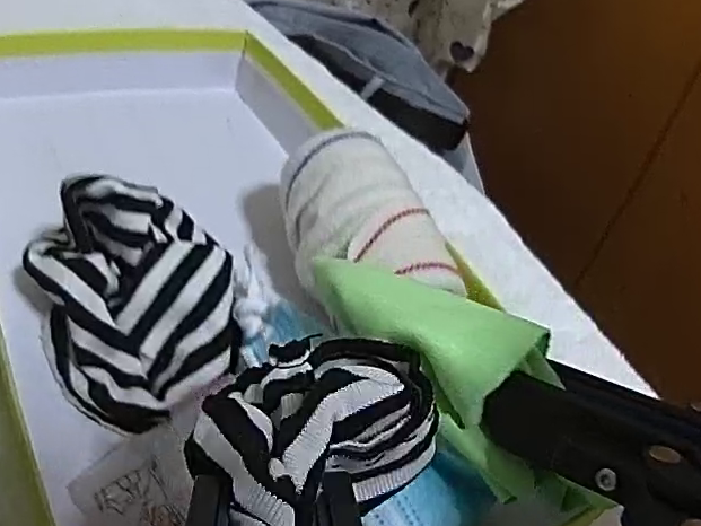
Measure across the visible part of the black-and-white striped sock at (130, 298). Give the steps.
Actual size ≈ 5.7 cm
Endpoints: (46, 323), (233, 268)
Size in pixels = √((233 − 46)² + (323 − 268)²) = 195 px
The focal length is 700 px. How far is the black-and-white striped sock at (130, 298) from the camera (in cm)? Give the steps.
Distance = focal length × actual size ÷ size in pixels = 700 × 5.7 ÷ 195 = 20.5 cm
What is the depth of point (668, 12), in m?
0.757
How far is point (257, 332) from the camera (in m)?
0.197
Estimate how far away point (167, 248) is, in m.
0.198
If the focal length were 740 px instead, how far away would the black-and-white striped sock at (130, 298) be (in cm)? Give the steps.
Distance = focal length × actual size ÷ size in pixels = 740 × 5.7 ÷ 195 = 21.6 cm
